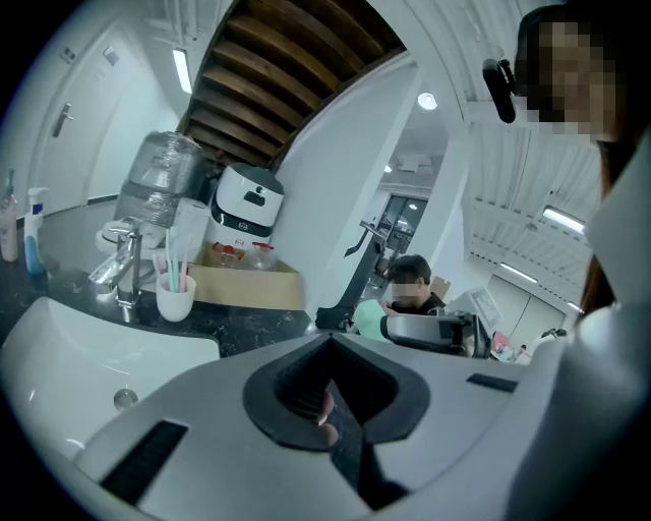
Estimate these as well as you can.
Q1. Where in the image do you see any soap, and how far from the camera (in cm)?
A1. 365,315, 16.2 centimeters

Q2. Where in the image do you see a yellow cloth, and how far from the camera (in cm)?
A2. No yellow cloth visible.

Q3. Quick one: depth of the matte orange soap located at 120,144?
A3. No matte orange soap visible.

